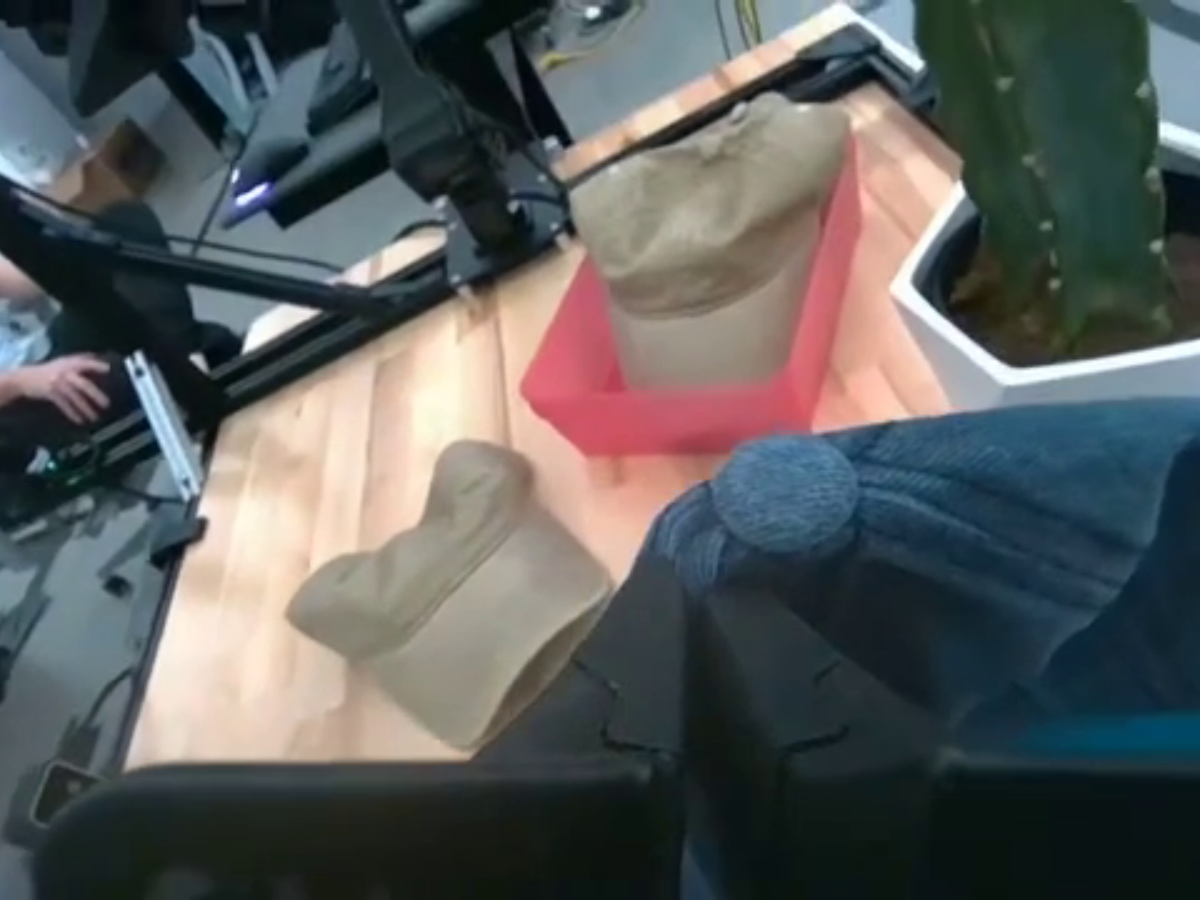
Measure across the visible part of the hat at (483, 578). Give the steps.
Actual size ~ 14.7 cm
Endpoints: (375, 681), (551, 515)
Size in pixels = sqrt((551 - 375)**2 + (681 - 515)**2) = 242 px
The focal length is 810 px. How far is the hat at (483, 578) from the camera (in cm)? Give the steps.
Distance from the camera = focal length * actual size / size in pixels = 810 * 14.7 / 242 = 49.2 cm
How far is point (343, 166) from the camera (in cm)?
108.0
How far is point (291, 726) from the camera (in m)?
0.533
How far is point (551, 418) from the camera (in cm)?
54.1
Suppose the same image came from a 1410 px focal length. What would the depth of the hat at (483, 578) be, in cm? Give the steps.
Distance from the camera = focal length * actual size / size in pixels = 1410 * 14.7 / 242 = 85.6 cm
